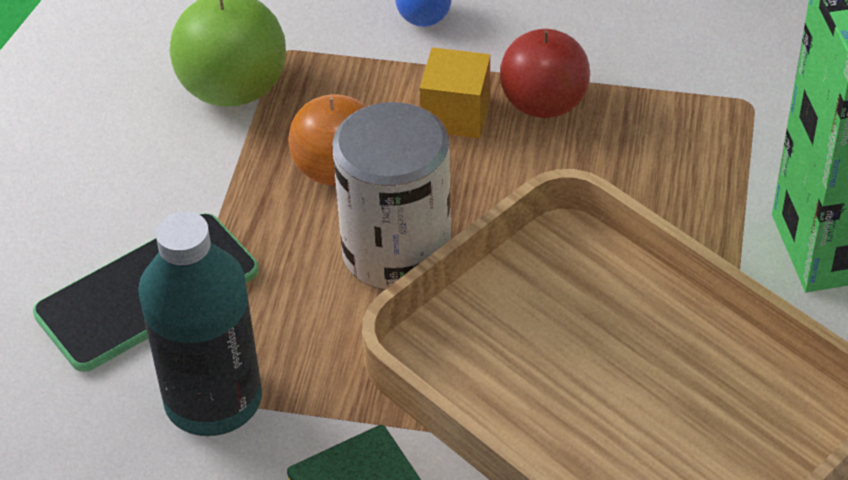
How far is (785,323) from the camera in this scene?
1.16m

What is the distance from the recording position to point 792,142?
46.61 inches

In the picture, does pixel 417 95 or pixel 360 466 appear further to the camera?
pixel 417 95

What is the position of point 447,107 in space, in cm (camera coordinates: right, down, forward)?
(1.7, -9.4, 129.4)

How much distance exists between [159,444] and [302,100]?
0.32 m

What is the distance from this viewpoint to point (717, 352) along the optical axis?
1.17 meters

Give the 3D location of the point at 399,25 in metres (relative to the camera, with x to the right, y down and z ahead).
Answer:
(-0.019, -0.164, 1.394)

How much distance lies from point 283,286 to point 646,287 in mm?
242

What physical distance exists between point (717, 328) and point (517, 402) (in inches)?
5.65

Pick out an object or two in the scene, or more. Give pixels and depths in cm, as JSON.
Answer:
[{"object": "bottle", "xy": [200, 329], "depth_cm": 106.5}, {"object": "cube", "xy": [457, 90], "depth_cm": 128.2}]

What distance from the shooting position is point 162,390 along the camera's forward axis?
1132 mm

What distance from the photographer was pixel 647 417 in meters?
1.14

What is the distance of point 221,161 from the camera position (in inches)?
51.29

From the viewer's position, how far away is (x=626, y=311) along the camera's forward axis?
3.928 feet

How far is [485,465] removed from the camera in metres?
1.11

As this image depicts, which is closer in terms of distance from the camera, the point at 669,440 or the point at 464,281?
the point at 669,440

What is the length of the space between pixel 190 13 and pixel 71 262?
0.20 metres

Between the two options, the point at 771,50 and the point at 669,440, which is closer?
the point at 669,440
